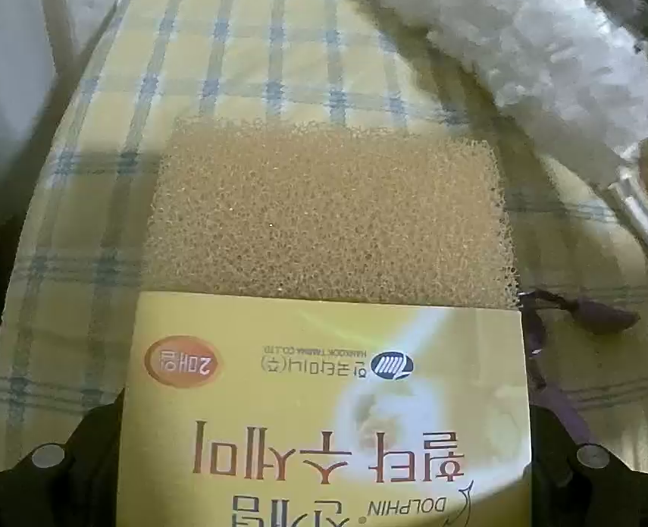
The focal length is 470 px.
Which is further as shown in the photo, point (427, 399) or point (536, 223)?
point (536, 223)

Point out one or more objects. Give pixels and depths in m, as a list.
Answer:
- sponge pack (327, 434): 0.071 m

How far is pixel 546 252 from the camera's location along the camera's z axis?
0.20m

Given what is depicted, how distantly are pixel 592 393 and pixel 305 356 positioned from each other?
15.6cm

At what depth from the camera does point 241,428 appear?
0.230ft

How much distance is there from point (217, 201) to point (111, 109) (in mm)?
131

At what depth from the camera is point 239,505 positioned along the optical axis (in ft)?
0.21

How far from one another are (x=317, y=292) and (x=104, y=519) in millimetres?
56

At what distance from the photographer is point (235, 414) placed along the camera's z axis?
71 millimetres

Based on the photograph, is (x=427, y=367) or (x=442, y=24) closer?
(x=427, y=367)

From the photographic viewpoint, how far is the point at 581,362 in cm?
17.6

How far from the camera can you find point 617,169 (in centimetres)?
19.1

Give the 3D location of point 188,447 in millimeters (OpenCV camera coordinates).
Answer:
(-21, 29, 68)

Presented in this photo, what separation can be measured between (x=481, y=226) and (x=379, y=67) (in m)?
0.16

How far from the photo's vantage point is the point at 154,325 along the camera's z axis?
0.08 meters

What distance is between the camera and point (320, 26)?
22.9 cm

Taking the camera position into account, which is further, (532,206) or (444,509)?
(532,206)

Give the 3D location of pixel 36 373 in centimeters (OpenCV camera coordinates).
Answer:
(-9.7, 3.8, 13.4)
